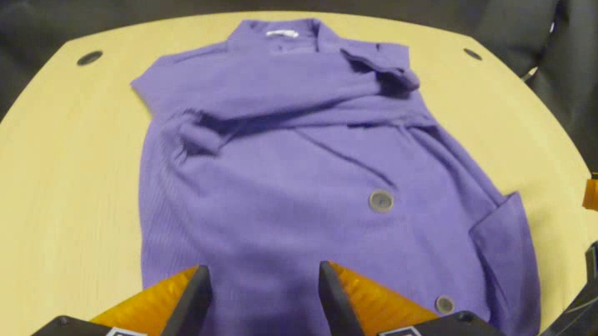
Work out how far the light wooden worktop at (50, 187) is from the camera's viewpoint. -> 20.0 cm
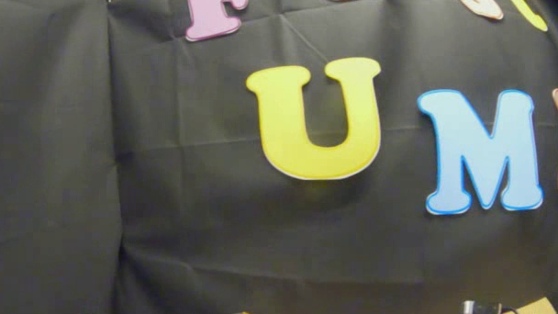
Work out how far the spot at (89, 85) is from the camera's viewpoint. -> 90.2 cm
